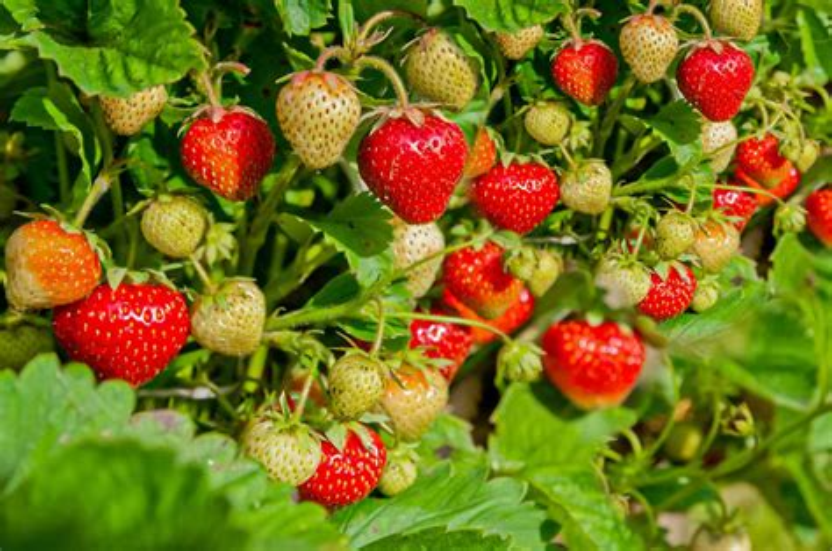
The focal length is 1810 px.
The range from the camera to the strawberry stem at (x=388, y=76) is 482 millimetres.
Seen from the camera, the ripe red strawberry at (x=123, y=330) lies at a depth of 488 millimetres.
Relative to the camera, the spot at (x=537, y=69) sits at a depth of 603 millimetres.
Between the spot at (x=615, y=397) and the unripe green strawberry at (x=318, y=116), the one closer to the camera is the unripe green strawberry at (x=318, y=116).
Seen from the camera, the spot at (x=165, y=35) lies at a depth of 458 millimetres.
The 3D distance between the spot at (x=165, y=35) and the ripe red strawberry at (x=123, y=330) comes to 83 millimetres.
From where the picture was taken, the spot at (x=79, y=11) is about 482 millimetres away.
